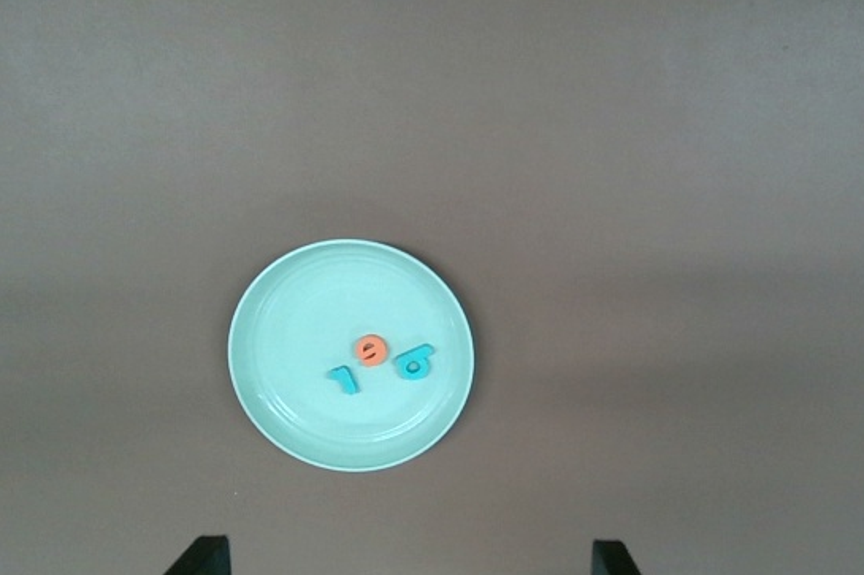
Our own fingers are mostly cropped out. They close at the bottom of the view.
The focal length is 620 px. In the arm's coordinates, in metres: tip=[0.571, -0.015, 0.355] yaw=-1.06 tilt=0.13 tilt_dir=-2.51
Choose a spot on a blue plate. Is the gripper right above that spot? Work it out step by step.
Blue plate: pixel (352, 350)
Spot straight below the gripper: (432, 299)
Gap right in the image: about -0.068 m
Gap up in the image: about -0.044 m
Image right, in the arm's axes = (cos(yaw), sin(yaw)) = (cos(-1.06), sin(-1.06)) = (0.489, -0.872)
Image up, in the arm's axes = (-sin(yaw), cos(yaw)) = (0.872, 0.489)
Move = gap right * image right + gap up * image up = -0.068 * (0.489, -0.872) + (-0.044) * (0.872, 0.489) = (-0.072, 0.038) m
New position = tip + move = (0.571, -0.015) + (-0.072, 0.038) = (0.499, 0.023) m
Distance to move = sqrt((-0.072)^2 + 0.038^2) = 0.081 m
Lined up (within 0.02 m)? 0.081 >= 0.02, so no
